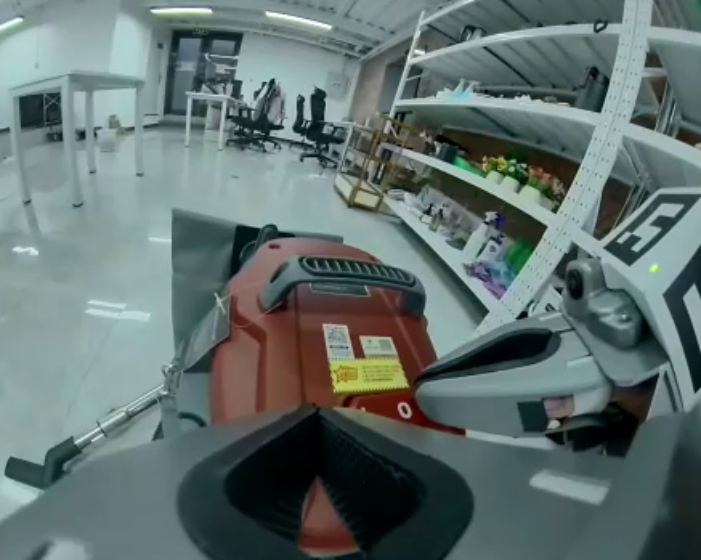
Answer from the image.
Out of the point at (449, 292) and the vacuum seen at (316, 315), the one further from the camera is the point at (449, 292).
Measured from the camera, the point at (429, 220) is 165 centimeters away.
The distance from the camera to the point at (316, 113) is 335 centimeters.
